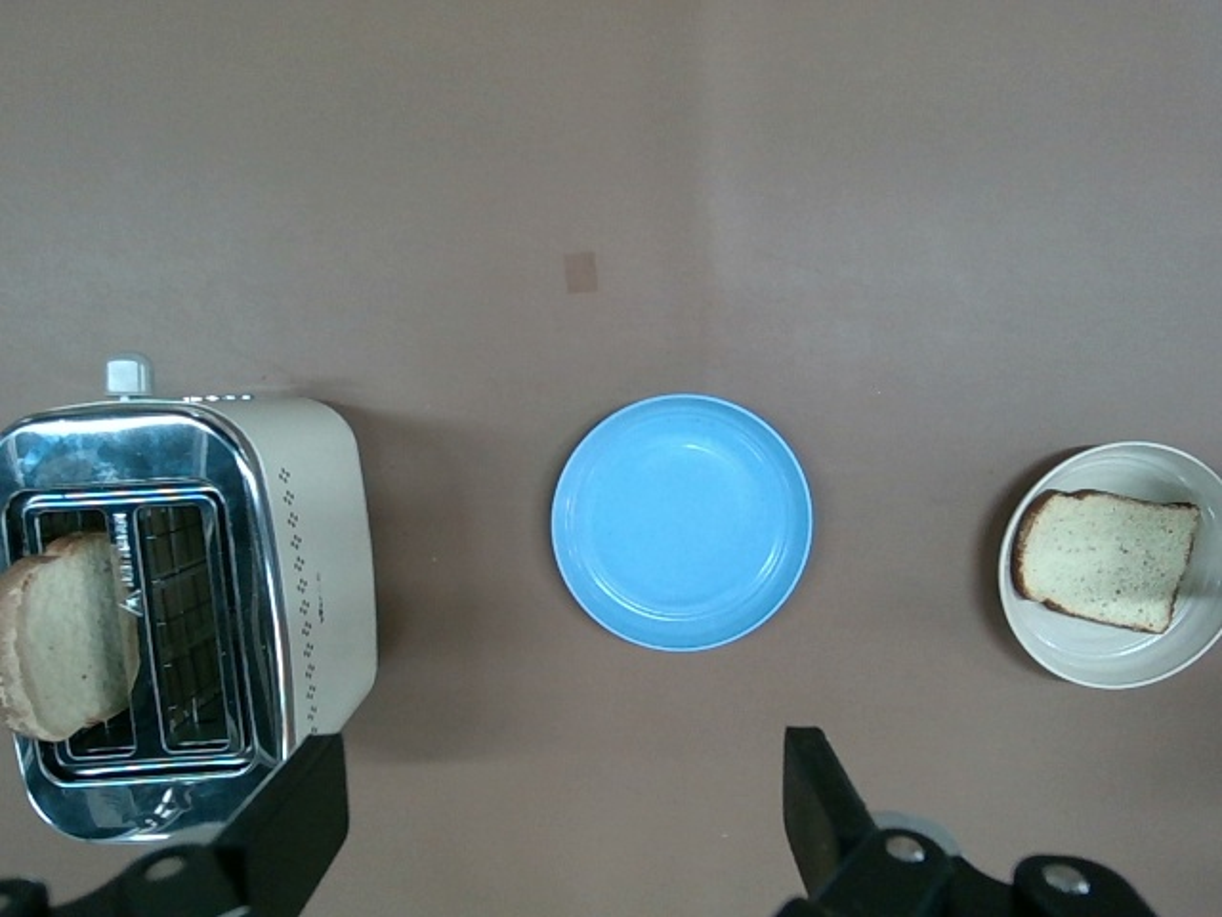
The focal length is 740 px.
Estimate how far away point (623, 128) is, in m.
0.551
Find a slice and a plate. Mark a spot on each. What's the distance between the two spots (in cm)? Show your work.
Slice: at (1096, 554), depth ≈ 57.7 cm
Plate: at (680, 507), depth ≈ 57.9 cm
Offset in the image plane ≈ 33.0 cm
Depth offset = 57.9 - 57.7 = 0.2 cm
Total distance = √(offset in the image plane² + depth offset²) = √(33.0² + 0.2²) = 33.0 cm
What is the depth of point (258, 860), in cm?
11.4
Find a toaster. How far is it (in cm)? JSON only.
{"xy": [226, 497], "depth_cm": 39.4}
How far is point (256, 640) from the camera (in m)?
0.408
